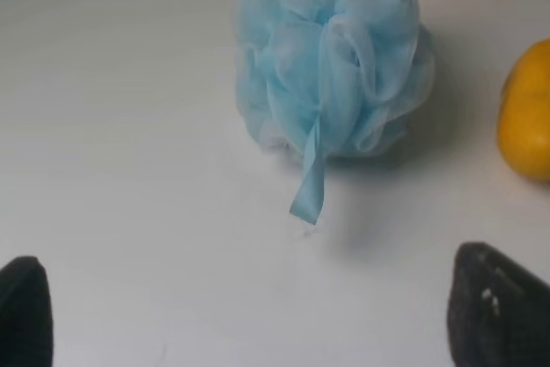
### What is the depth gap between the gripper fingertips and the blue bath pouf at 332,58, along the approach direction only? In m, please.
~0.262 m.

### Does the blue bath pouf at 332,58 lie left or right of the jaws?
Right.

